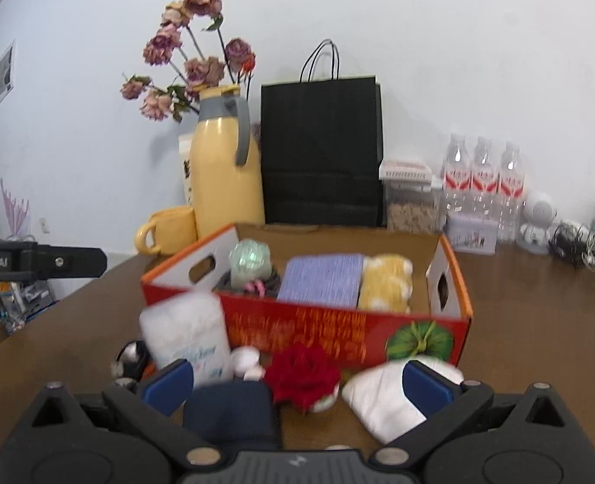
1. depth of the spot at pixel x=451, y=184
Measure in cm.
61.3 cm.
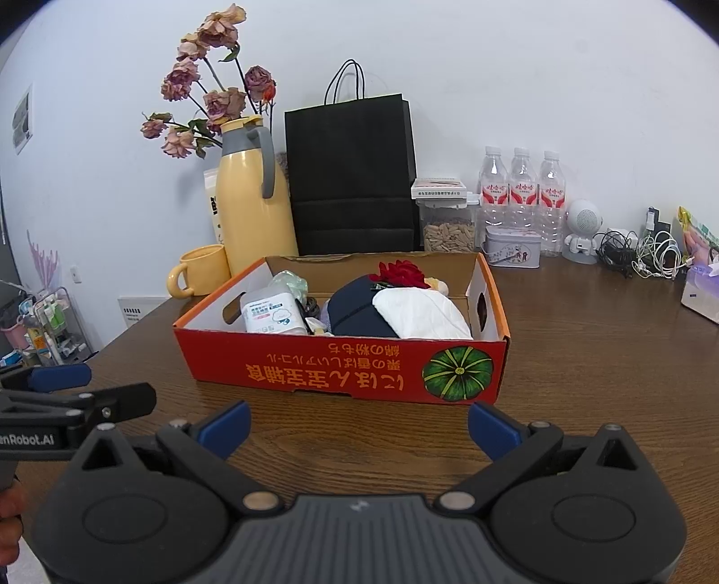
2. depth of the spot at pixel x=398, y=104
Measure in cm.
50.5 cm.
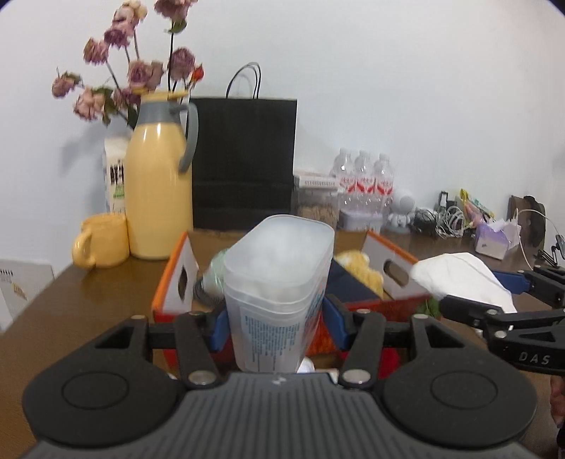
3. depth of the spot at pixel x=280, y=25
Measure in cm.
56.3 cm.
